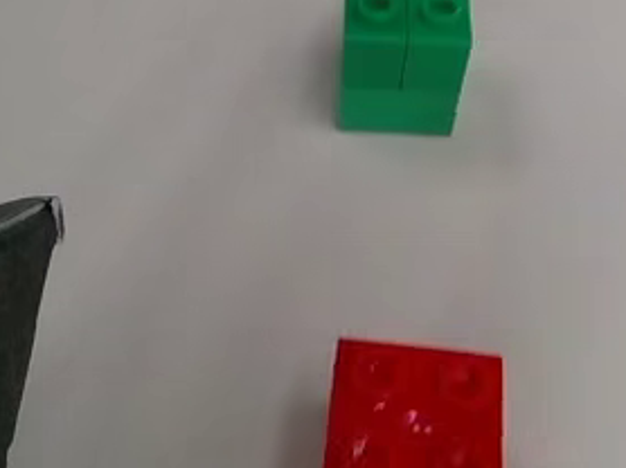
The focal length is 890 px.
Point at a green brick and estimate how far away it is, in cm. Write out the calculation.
Location: (437, 46)
Opposite edges: (411, 21), (472, 24)
Size in pixels = √((472 − 411)² + (24 − 21)²) = 61 px
Actual size ≈ 1.4 cm
Distance from the camera = focal length × actual size ÷ size in pixels = 890 × 1.4 ÷ 61 = 20.4 cm
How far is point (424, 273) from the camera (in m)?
0.209
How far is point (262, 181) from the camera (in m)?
0.224
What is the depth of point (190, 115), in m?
0.236
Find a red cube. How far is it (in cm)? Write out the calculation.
Location: (413, 424)
Opposite edges: (327, 445), (502, 463)
Size in pixels = √((502 − 327)² + (463 − 445)²) = 176 px
Actual size ≈ 2.9 cm
Distance from the camera = focal length × actual size ÷ size in pixels = 890 × 2.9 ÷ 176 = 14.7 cm
